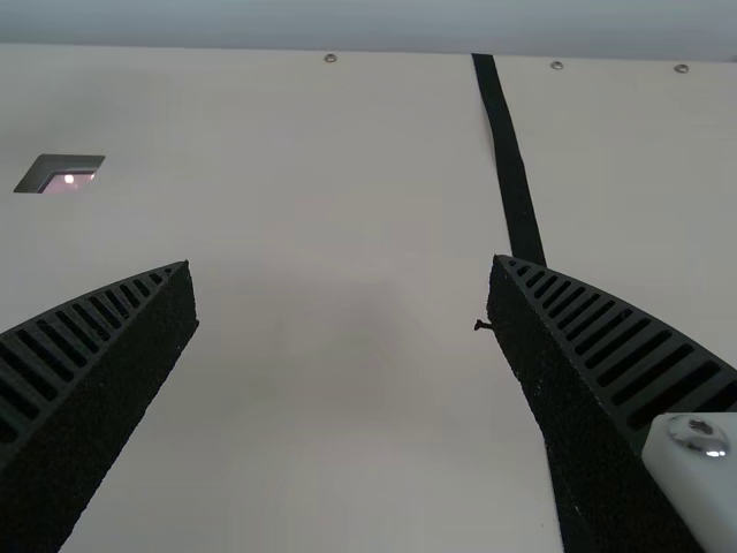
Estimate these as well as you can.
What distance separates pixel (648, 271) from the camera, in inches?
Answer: 13.3 inches
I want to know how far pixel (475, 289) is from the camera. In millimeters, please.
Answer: 327 millimeters
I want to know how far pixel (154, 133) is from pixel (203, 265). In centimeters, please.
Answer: 18.3 centimeters
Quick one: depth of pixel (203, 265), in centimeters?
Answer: 33.7 centimeters
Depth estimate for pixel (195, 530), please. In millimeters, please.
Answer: 233 millimeters
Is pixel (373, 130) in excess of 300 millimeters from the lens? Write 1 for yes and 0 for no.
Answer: 1
